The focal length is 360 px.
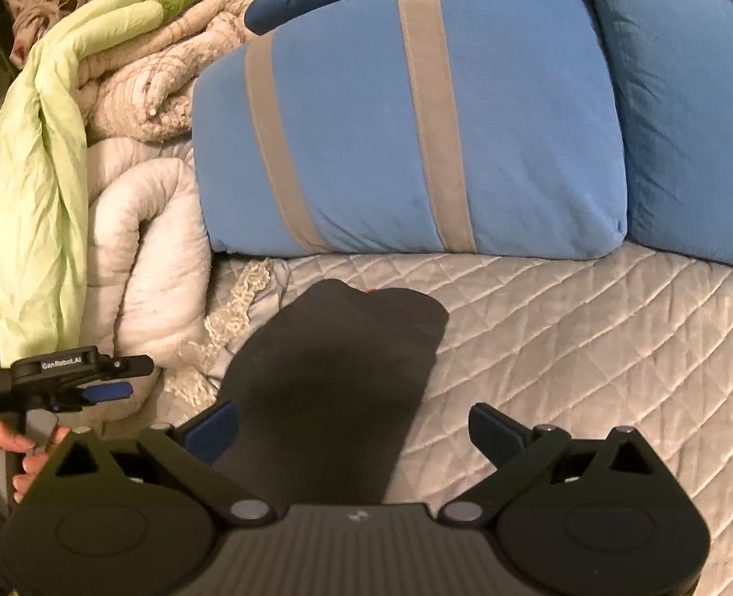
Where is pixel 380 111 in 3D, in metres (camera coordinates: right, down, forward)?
(0.015, -0.186, 0.332)

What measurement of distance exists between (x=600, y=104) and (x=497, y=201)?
0.139 meters

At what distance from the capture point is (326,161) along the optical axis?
1.267 feet

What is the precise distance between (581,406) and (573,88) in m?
0.260

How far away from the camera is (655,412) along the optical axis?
198 millimetres

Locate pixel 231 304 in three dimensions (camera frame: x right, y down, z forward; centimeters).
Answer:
(-19.4, 0.8, 50.0)

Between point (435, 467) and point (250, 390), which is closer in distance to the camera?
point (435, 467)

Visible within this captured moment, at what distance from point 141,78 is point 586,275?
65.7cm

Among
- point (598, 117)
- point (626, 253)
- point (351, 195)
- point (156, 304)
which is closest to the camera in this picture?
point (598, 117)

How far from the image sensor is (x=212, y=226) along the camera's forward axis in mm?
503

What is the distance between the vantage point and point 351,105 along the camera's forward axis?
0.342 metres

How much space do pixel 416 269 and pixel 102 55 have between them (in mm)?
611

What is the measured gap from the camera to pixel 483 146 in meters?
0.299

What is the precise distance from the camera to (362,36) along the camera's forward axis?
1.007ft

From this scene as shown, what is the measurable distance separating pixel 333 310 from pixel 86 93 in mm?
551

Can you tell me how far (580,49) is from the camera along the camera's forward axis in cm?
22.2

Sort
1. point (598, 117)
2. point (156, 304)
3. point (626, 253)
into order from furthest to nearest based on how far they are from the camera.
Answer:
point (156, 304), point (626, 253), point (598, 117)

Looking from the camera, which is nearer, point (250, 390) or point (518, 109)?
point (518, 109)

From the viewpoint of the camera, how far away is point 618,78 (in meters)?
0.222

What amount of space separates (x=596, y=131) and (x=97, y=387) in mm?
505

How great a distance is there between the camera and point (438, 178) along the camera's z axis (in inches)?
13.29

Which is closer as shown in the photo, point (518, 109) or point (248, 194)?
point (518, 109)

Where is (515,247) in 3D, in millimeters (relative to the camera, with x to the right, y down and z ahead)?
(149, -52, 343)
